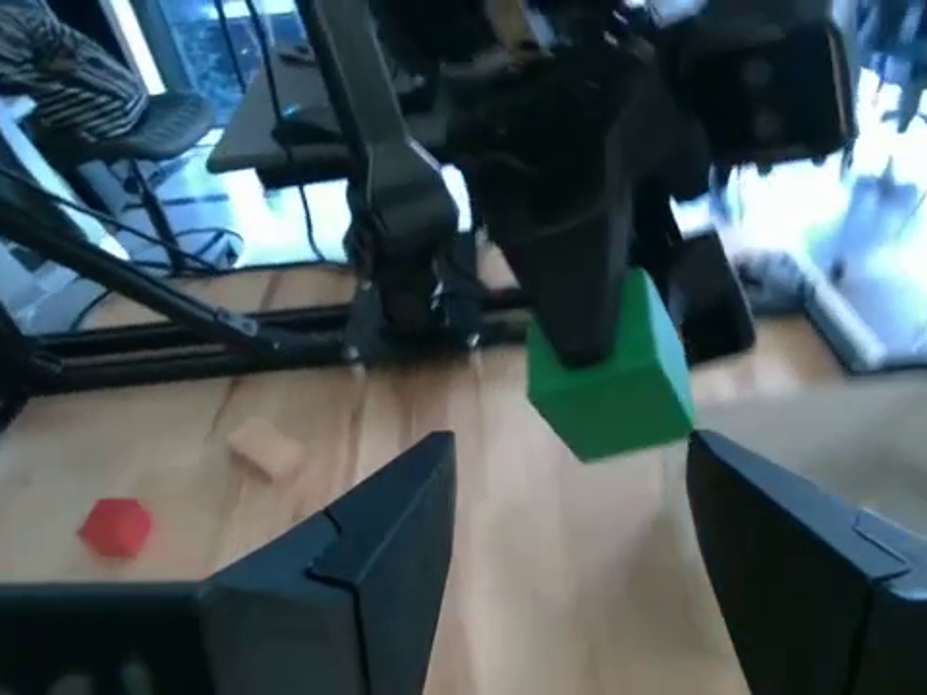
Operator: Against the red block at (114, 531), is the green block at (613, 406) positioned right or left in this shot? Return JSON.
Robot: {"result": "right"}
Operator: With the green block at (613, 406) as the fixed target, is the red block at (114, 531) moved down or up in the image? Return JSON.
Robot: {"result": "up"}
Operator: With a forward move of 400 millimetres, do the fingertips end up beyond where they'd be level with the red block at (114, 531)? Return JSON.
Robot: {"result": true}
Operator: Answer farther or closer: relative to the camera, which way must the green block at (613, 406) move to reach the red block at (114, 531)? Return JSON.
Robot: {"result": "farther"}
